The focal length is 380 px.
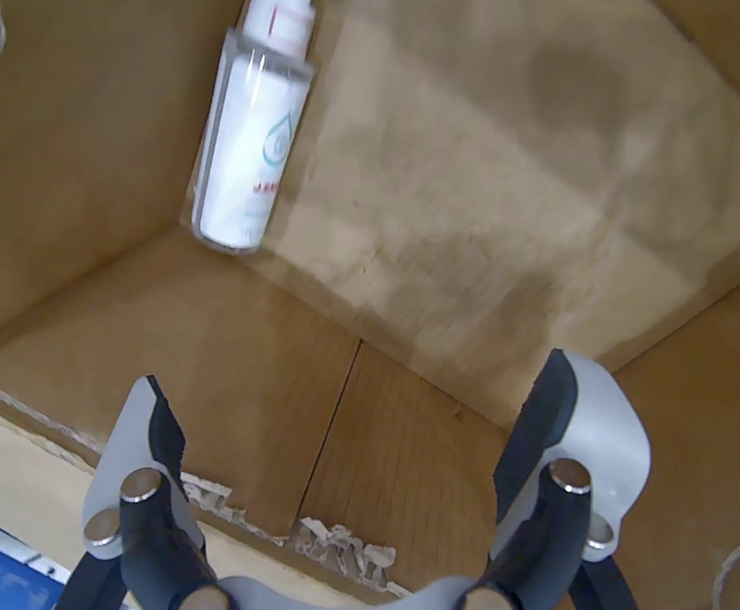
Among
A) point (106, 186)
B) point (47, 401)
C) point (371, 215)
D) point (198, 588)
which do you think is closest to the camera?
point (198, 588)

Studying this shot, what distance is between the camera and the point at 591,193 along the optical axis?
7.67 inches

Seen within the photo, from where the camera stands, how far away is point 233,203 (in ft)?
0.653

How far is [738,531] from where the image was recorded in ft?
0.432

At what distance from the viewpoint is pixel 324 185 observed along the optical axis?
0.219m

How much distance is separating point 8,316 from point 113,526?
0.109 metres

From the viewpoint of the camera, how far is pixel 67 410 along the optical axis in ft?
0.411

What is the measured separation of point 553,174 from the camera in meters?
0.194

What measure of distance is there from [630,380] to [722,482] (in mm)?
85

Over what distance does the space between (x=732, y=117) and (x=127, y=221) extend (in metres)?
0.284

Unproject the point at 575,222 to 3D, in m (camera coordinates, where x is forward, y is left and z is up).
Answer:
(0.204, -0.107, 0.042)

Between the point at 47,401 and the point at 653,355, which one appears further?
the point at 653,355

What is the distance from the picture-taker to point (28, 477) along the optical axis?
0.136 m

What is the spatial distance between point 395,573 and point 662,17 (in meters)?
0.259

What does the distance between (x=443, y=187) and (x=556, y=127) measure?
0.059 m

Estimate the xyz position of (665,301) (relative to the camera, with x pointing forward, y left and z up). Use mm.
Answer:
(213, -166, 1)

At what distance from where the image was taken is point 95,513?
0.076 m

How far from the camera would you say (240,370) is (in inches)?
6.95

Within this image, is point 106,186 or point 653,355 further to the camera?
point 653,355

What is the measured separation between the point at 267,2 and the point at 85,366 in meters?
0.157

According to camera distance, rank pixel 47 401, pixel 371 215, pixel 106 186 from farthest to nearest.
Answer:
pixel 371 215
pixel 106 186
pixel 47 401

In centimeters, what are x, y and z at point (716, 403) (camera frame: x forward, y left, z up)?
(17.1, -16.2, -4.6)

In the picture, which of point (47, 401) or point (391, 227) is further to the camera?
point (391, 227)
